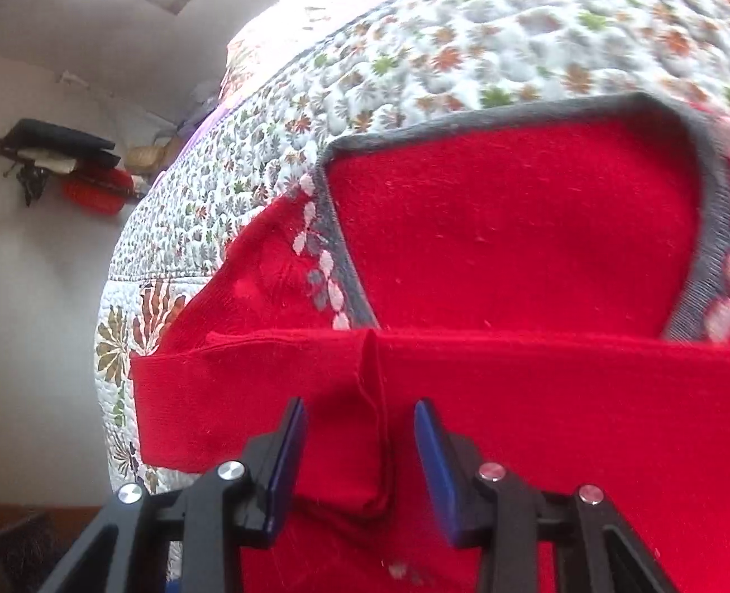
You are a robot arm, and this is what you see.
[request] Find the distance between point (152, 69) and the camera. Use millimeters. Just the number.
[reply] 1482
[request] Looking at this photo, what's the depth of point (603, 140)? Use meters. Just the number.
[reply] 0.09
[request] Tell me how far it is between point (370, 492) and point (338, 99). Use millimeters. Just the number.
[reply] 210
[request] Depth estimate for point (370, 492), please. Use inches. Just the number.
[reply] 5
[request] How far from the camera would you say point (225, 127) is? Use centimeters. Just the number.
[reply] 28
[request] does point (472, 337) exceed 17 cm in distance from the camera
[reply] nope
